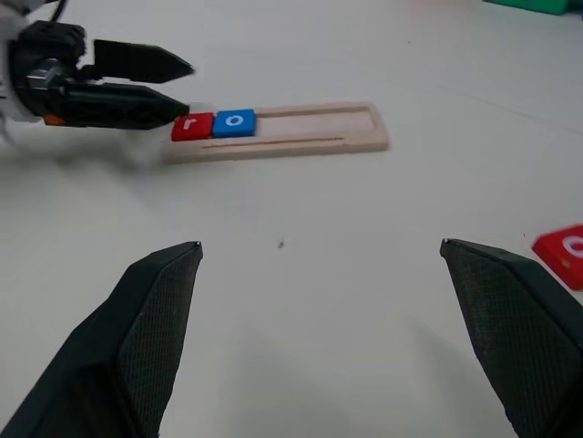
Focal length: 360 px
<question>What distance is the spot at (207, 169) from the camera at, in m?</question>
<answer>Close to 0.257 metres.</answer>
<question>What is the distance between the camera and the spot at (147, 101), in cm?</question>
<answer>22.6 centimetres.</answer>
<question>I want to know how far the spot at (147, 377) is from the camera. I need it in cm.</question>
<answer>It's about 6.5 centimetres away.</answer>
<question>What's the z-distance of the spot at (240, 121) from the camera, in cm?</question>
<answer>Roughly 27.9 centimetres.</answer>
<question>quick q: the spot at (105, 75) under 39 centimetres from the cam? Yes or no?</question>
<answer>Yes.</answer>
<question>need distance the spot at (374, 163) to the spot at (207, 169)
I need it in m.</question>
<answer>About 0.118 metres apart.</answer>
